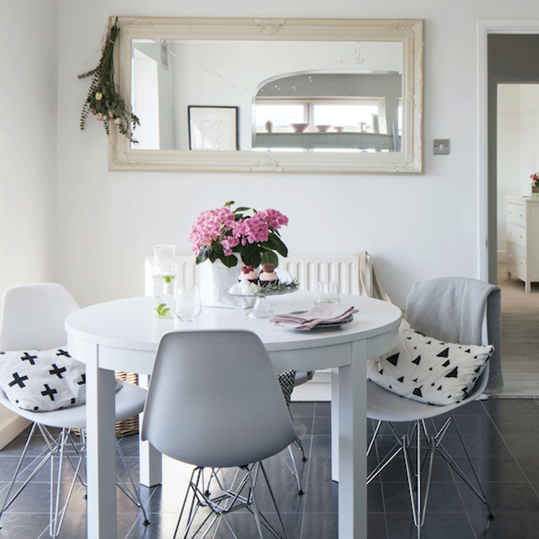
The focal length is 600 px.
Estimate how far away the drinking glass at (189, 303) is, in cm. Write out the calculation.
Endpoints: (188, 285), (188, 321)
True size ≈ 11.3 cm
Apparent size = 321 - 285 = 36 px
Distance from the camera = focal length * true size / apparent size = 600 * 11.3 / 36 = 188.3 cm
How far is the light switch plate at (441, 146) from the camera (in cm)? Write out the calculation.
Endpoints: (433, 146), (449, 146)
True size ≈ 9.8 cm
Apparent size = 449 - 433 = 16 px
Distance from the camera = focal length * true size / apparent size = 600 * 9.8 / 16 = 367.5 cm
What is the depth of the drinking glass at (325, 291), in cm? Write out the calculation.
Endpoints: (315, 293), (339, 293)
True size ≈ 7.8 cm
Apparent size = 339 - 315 = 24 px
Distance from the camera = focal length * true size / apparent size = 600 * 7.8 / 24 = 195.0 cm
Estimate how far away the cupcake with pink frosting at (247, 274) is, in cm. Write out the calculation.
Endpoints: (238, 276), (258, 276)
True size ≈ 7.0 cm
Apparent size = 258 - 238 = 20 px
Distance from the camera = focal length * true size / apparent size = 600 * 7.0 / 20 = 210.0 cm
